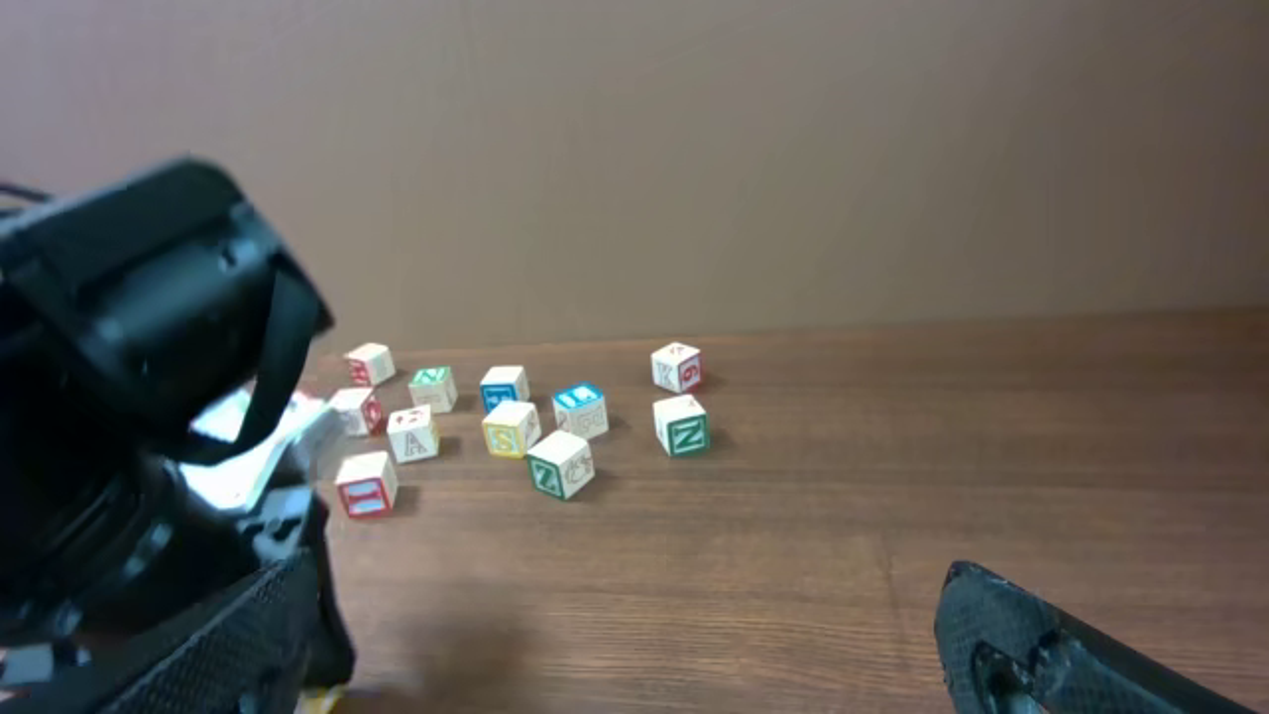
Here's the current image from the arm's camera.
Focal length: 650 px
Question: need width of the pale wooden cube seen at (512, 429)
Answer: 1.6 inches

